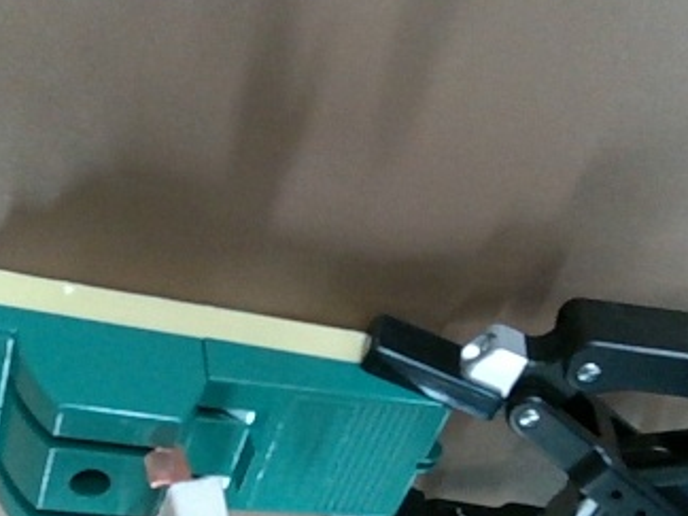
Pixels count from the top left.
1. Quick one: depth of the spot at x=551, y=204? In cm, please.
roughly 22.4 cm
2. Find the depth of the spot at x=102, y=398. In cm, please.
roughly 16.9 cm
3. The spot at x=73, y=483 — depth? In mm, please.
roughly 173 mm
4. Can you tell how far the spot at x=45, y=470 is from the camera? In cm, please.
roughly 16.8 cm
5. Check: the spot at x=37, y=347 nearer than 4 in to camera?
no
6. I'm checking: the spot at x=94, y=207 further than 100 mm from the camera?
yes
